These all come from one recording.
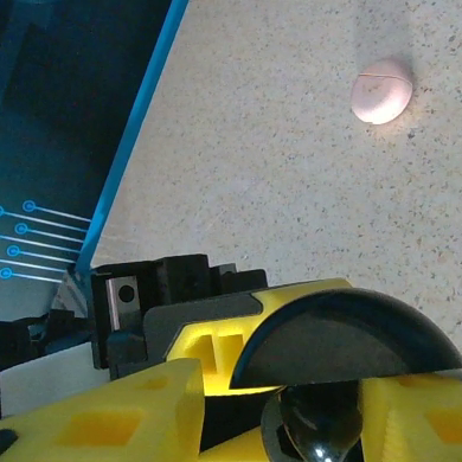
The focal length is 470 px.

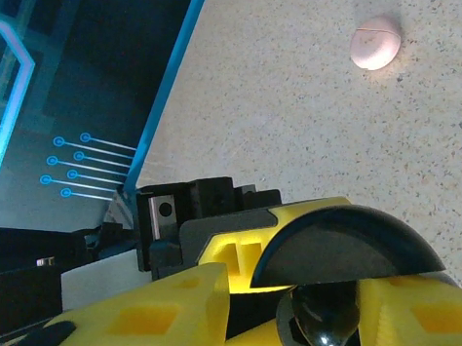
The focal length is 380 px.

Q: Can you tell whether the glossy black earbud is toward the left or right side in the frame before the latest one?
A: right
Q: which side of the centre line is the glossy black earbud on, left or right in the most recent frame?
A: right
